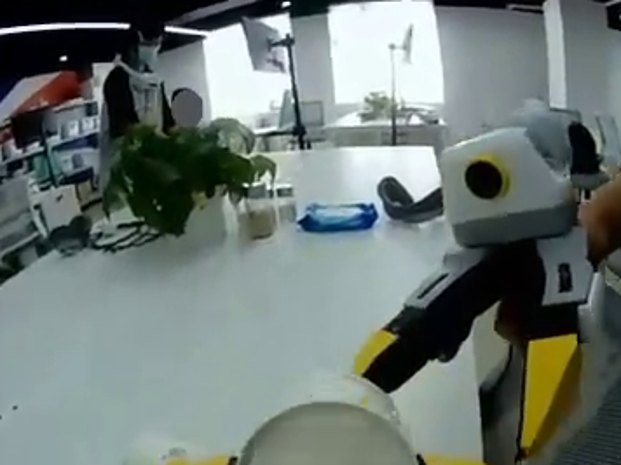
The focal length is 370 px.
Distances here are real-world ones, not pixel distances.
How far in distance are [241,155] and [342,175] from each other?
63.9 cm

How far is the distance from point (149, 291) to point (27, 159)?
16.246 feet

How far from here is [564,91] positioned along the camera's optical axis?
383.7 cm

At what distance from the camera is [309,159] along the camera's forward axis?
1764 mm

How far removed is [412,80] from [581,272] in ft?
18.82

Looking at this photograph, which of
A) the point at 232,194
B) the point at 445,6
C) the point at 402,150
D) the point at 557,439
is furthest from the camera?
the point at 445,6

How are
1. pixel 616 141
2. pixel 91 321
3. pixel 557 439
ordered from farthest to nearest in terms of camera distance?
pixel 616 141
pixel 91 321
pixel 557 439

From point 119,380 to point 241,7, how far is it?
625.4 centimetres

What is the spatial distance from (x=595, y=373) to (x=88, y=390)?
0.59 meters

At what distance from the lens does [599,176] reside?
218.4 cm

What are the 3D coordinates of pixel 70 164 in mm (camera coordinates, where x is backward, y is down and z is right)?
(-4502, -1110, -3471)

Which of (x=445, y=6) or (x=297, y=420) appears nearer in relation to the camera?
(x=297, y=420)

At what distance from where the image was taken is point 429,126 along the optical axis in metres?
3.17

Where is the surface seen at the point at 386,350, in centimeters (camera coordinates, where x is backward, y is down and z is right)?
(-19.6, 6.6, 4.3)

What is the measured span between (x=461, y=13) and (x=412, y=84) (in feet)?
5.00

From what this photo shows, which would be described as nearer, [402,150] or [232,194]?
[232,194]

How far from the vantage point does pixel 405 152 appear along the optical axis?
1.76 metres

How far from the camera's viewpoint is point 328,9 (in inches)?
204.51

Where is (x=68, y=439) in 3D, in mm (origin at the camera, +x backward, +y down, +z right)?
(-319, 234, -295)

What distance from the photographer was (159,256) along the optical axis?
819 millimetres

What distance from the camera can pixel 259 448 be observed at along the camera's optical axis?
0.09m

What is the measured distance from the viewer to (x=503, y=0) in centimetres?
440.7

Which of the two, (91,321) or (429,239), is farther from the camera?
(429,239)
